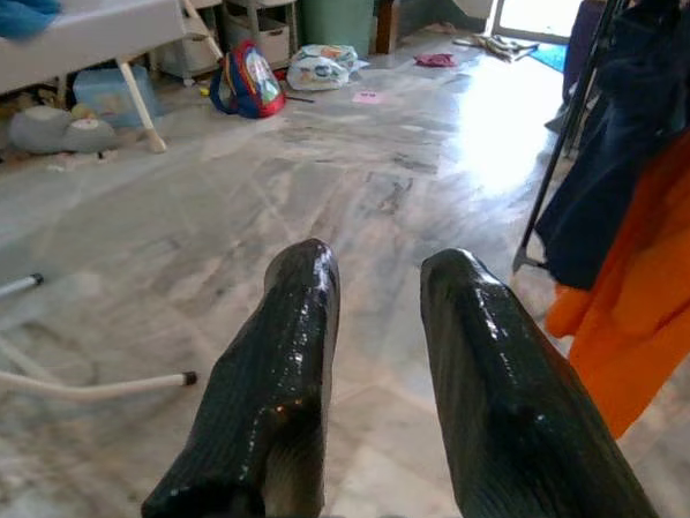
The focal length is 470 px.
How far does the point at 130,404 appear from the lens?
92.7 centimetres

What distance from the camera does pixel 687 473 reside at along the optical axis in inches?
33.40

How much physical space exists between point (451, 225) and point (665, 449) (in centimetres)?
73.3

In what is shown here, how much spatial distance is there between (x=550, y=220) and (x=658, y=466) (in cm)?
54.3

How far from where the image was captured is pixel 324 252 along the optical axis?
0.096m

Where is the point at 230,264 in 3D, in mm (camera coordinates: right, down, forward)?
(-302, 15, 1225)

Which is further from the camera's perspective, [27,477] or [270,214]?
[270,214]

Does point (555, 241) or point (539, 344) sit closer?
point (539, 344)

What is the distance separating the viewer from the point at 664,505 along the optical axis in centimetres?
80.7

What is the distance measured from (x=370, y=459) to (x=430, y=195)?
0.895 m

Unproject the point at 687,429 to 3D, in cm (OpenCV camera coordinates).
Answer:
(65.3, 32.6, 90.8)

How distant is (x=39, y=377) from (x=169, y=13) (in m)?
0.820

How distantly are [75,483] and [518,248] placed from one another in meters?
1.097

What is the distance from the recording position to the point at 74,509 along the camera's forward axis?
0.816m

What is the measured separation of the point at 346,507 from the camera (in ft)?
2.606

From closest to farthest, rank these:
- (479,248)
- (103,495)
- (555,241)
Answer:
1. (555,241)
2. (103,495)
3. (479,248)

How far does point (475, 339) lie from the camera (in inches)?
2.63

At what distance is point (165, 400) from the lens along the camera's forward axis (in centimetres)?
92.9

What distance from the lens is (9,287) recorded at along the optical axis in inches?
43.18

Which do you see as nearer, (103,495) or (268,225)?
(103,495)

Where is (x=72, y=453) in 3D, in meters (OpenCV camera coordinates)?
(-0.509, 0.363, 0.871)

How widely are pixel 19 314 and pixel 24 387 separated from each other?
0.433 metres

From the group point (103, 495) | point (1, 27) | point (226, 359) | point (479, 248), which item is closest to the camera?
point (226, 359)
